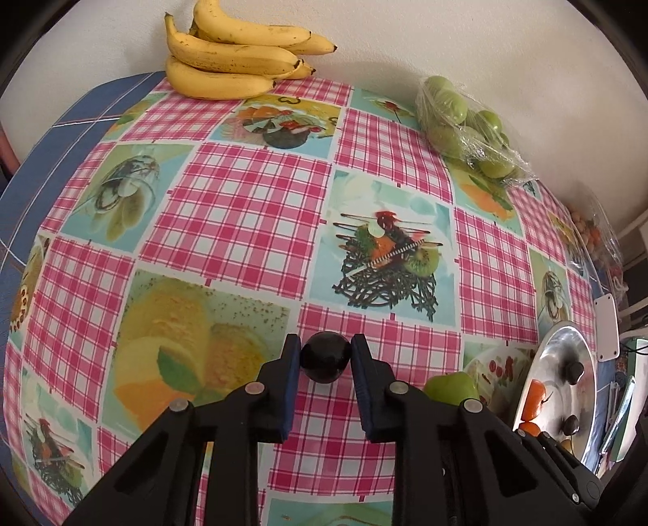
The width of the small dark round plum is 2 cm.
